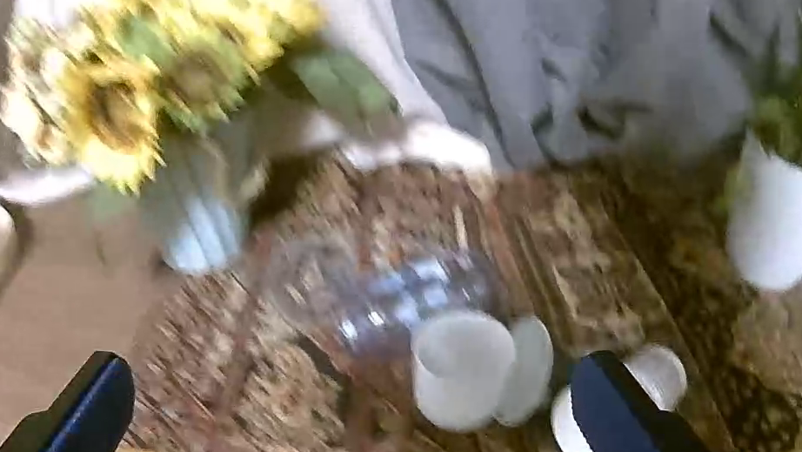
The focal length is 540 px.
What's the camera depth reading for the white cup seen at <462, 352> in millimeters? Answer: 343 mm
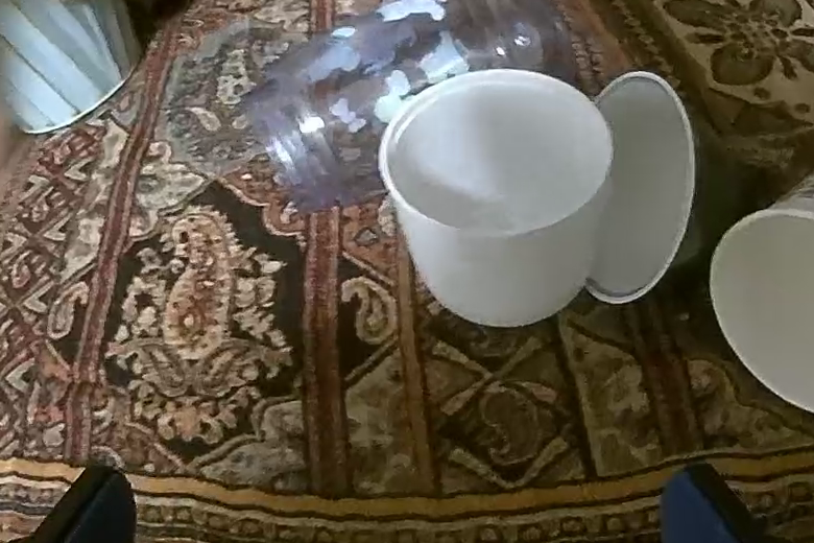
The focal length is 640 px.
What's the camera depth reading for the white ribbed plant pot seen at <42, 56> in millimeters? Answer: 300 mm
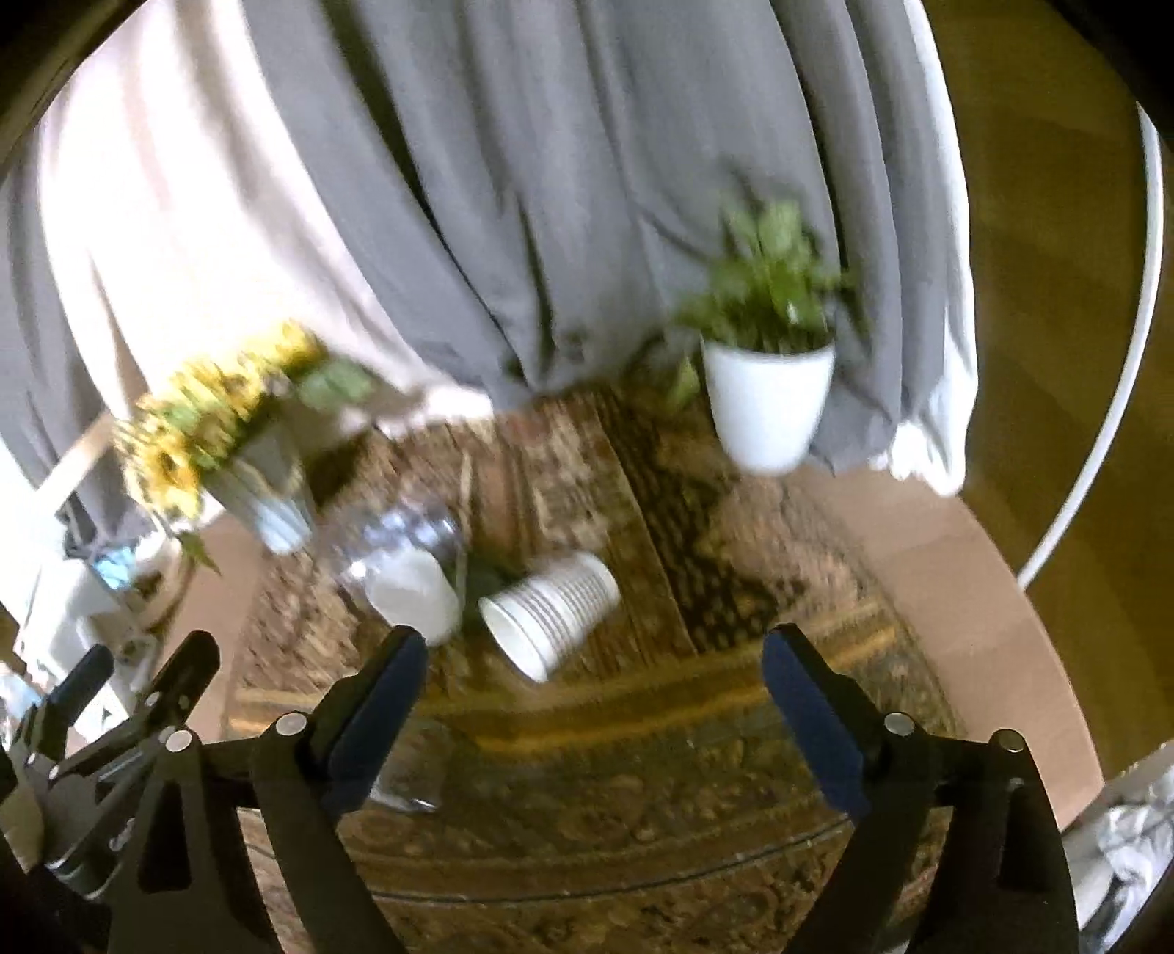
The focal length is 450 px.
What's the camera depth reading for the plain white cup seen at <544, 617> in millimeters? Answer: 321 mm
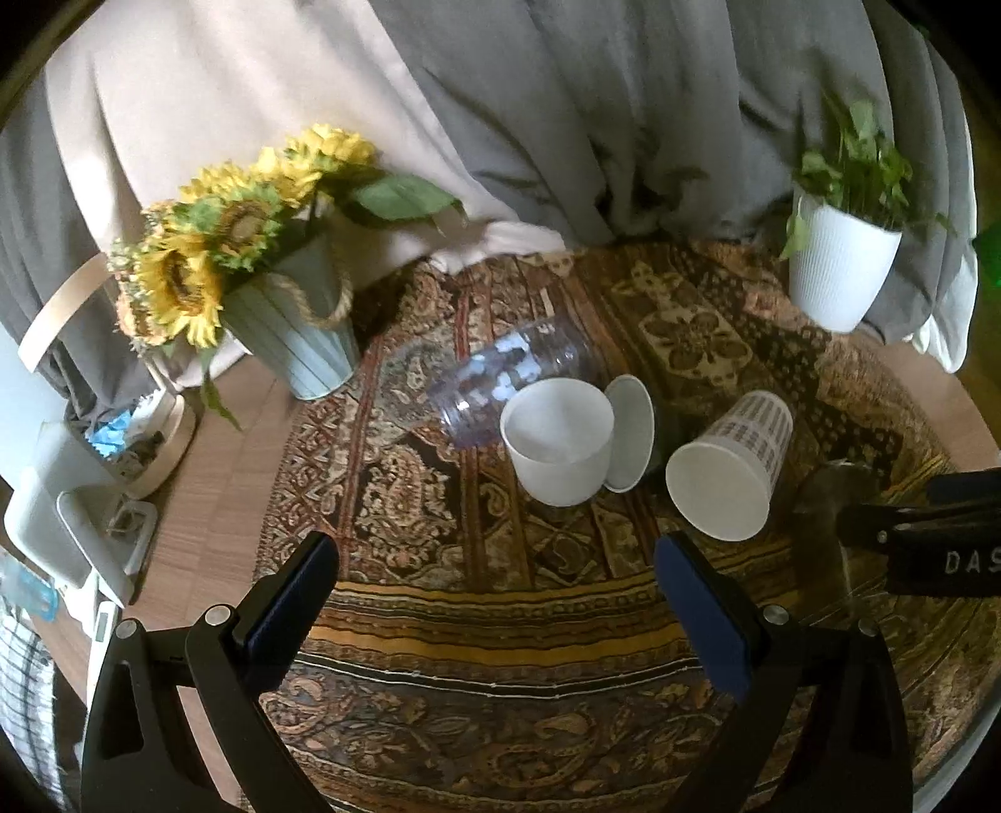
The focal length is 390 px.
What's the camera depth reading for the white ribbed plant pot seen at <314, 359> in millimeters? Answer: 361 mm
